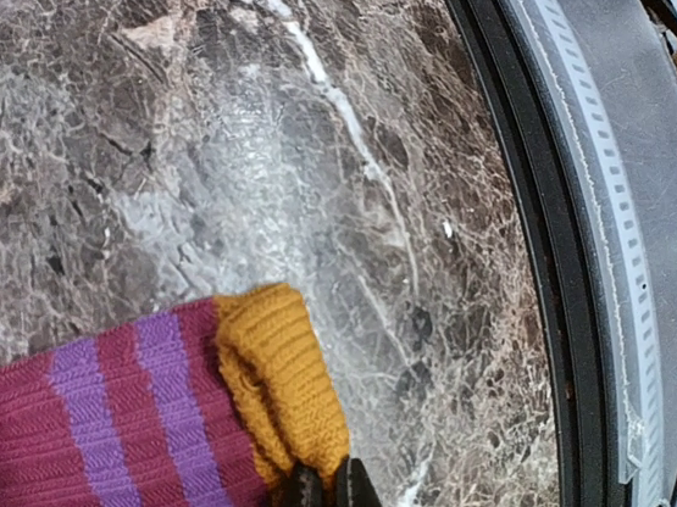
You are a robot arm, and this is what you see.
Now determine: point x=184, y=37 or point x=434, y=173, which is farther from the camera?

point x=434, y=173

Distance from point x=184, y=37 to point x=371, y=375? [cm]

10.8

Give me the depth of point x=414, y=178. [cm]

13.0

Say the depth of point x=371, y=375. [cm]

11.1

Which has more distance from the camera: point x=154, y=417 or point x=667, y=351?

point x=667, y=351

